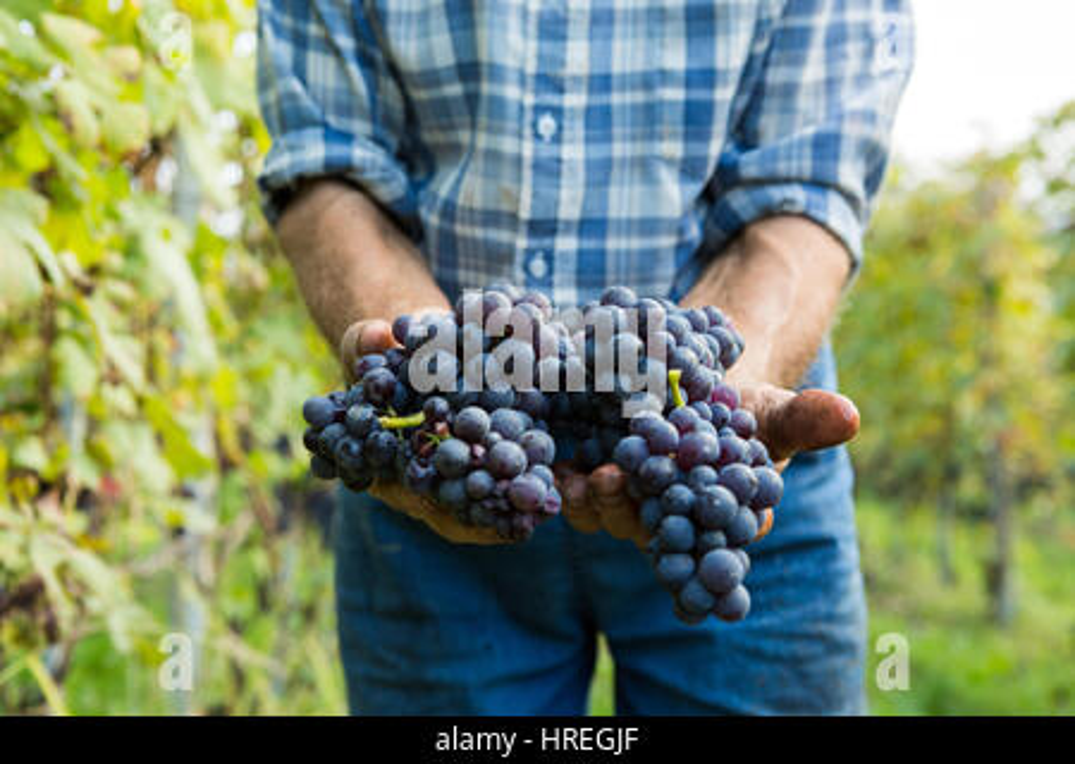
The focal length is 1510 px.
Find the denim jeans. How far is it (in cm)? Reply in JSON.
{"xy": [612, 593], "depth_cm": 108.3}
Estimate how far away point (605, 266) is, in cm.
107.8
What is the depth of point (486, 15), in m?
1.041
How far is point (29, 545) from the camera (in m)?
1.144
